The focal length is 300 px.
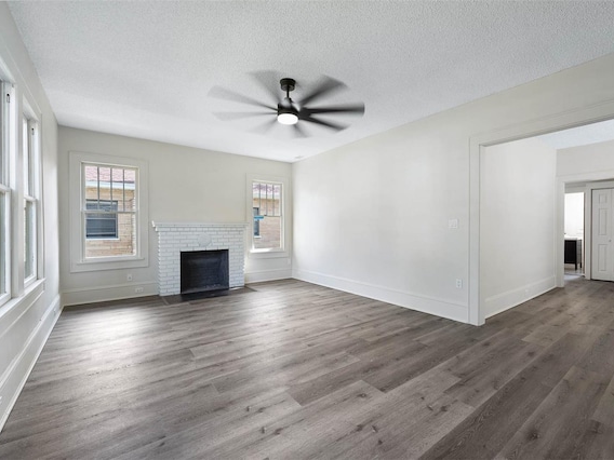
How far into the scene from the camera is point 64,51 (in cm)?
266

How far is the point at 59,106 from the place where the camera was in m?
3.86

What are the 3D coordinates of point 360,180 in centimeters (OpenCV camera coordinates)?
(93, -85, 515)

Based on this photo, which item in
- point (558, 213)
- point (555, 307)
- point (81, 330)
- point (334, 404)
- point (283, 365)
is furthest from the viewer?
point (558, 213)

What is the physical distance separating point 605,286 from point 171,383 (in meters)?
7.73

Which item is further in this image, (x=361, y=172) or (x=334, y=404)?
(x=361, y=172)

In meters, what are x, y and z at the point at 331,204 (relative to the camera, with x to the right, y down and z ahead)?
(0.48, -0.49, 5.81)

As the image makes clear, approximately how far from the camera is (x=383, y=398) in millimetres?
2097

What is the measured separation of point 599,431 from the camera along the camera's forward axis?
5.66ft

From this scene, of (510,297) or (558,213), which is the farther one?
(558,213)

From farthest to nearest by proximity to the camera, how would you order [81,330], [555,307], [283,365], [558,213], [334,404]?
[558,213] → [555,307] → [81,330] → [283,365] → [334,404]

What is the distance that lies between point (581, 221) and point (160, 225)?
11.2 m

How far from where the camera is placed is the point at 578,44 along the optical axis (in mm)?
2374

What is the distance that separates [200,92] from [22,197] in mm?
1898

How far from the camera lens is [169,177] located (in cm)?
547

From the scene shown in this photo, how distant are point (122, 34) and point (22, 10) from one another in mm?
591

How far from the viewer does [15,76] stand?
2267 mm

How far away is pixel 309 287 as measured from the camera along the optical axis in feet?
19.1

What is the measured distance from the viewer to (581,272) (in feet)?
24.2

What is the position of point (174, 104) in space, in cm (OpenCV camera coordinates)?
(-160, -153, 370)

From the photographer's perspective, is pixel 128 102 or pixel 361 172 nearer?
pixel 128 102

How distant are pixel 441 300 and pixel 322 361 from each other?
2055 mm

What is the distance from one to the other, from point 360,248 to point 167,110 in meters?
3.55
